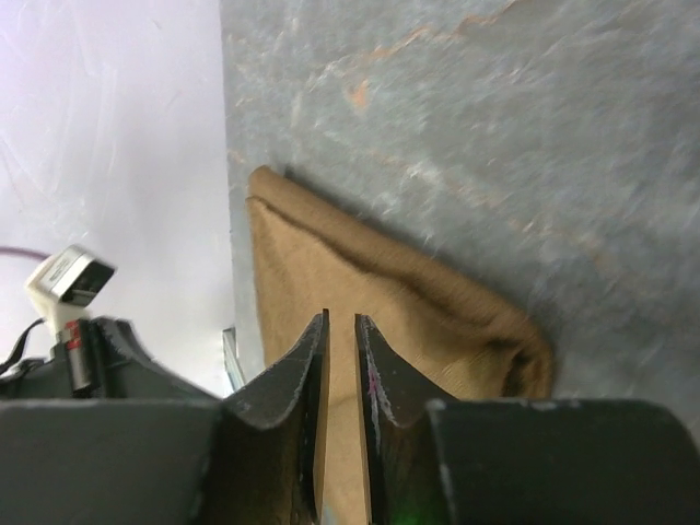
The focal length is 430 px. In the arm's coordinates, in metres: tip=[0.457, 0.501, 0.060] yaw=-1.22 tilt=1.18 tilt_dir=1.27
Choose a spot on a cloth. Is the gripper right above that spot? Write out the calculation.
Cloth: at (319, 259)
Where the gripper would land: (416, 307)
Offset right in the image ≈ -0.082 m
Offset up in the image ≈ 0.000 m
Image right, in the arm's axes = (cos(yaw), sin(yaw)) = (cos(-1.22), sin(-1.22)) = (0.344, -0.939)
Image up, in the arm's axes = (-sin(yaw), cos(yaw)) = (0.939, 0.344)
Move = offset right × image right + offset up × image up = -0.082 × (0.344, -0.939) + 0.000 × (0.939, 0.344) = (-0.028, 0.077) m
New position = tip + move = (0.457, 0.501) + (-0.028, 0.077) = (0.429, 0.578) m
Length of the move = √((-0.028)² + 0.077²) = 0.082 m
Lined up (within 0.02 m)? 0.082 ≥ 0.02, so no
